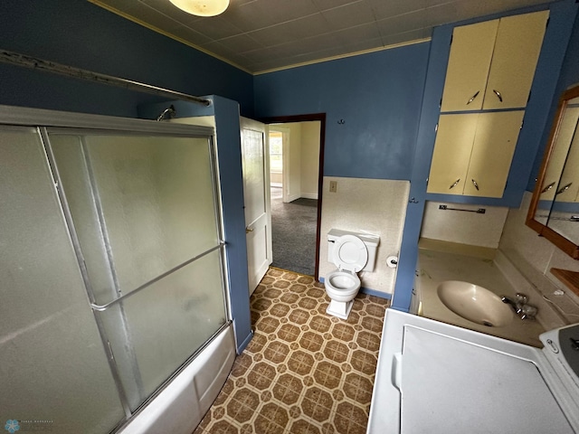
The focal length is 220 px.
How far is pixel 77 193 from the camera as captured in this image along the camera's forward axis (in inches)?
32.8

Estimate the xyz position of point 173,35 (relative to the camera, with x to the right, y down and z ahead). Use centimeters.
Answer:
(-87, -135, 164)

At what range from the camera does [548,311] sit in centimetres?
103

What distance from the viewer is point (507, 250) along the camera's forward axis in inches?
62.1

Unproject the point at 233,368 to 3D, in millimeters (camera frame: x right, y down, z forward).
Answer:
(-430, 1172, 1700)

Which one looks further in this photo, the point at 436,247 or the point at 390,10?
the point at 436,247

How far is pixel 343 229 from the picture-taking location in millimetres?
2432

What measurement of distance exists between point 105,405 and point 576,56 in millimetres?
2948

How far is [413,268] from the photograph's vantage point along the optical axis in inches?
78.8

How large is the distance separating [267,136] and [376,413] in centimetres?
253

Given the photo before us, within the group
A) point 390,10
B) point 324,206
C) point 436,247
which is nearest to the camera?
point 390,10

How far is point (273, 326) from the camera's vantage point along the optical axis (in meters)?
2.08

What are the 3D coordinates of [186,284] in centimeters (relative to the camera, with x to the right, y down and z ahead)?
(-64, 42, 136)

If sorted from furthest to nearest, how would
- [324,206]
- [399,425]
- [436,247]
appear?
[324,206] → [436,247] → [399,425]

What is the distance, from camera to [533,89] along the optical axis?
139cm

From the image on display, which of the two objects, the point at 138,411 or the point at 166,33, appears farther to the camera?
the point at 166,33

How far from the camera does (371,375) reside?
5.32 ft

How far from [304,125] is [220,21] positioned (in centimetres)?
513

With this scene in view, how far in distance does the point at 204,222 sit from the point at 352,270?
1623mm

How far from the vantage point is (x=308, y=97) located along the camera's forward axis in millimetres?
2262

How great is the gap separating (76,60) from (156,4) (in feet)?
1.82

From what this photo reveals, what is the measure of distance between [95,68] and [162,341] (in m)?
1.62

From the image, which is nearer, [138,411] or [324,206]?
[138,411]
